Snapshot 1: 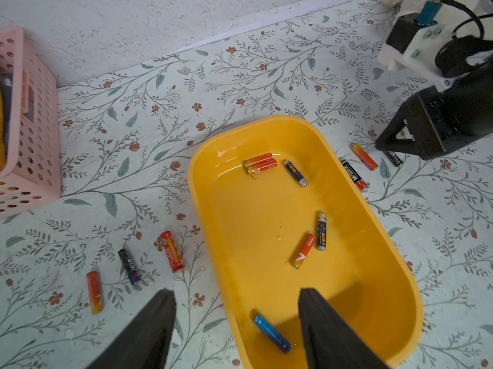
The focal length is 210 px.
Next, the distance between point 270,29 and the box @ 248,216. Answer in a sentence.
I get 0.366 meters.

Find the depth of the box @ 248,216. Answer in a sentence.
I'd estimate 0.269 meters.

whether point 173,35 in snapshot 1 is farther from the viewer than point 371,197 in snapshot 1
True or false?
true

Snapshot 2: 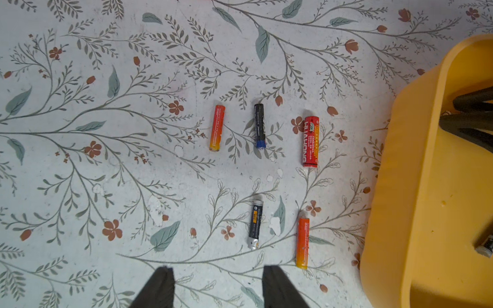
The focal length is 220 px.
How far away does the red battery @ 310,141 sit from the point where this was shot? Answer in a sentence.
It's roughly 0.225 meters from the lens.

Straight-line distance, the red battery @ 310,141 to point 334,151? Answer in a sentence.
They're about 0.033 meters apart.

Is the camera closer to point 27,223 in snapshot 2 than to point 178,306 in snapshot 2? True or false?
false

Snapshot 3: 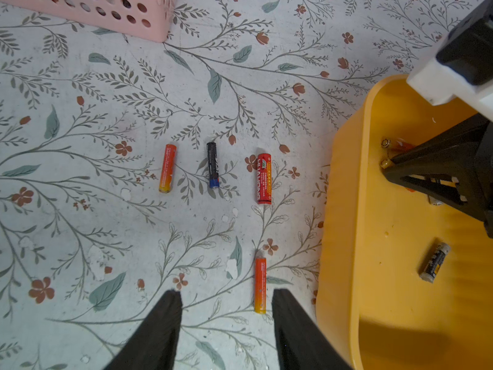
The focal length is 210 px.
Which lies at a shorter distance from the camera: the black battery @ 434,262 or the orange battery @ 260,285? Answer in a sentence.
The nearer one is the orange battery.

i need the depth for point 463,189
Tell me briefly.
0.162 meters, roughly.

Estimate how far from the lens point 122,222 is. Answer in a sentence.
It's 0.180 meters away.

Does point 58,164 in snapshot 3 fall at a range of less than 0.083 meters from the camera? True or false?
false

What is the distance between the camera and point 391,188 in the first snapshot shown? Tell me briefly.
Depth: 0.290 meters.

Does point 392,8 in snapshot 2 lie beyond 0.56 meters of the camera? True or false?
false

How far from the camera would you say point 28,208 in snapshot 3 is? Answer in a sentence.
The camera is 0.167 meters from point 28,208 in snapshot 3.

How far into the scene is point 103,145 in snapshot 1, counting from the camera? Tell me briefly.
Around 0.314 meters.

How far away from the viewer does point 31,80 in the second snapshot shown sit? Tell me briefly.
0.206 meters, roughly.

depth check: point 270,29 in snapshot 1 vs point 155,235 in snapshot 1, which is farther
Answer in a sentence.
It's point 270,29 in snapshot 1.

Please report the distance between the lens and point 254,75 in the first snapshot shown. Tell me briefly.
Around 0.369 meters.

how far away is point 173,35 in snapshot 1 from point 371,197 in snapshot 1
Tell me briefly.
~0.434 meters

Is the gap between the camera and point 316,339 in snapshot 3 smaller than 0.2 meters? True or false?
true

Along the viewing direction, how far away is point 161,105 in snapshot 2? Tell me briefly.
Around 0.222 meters.

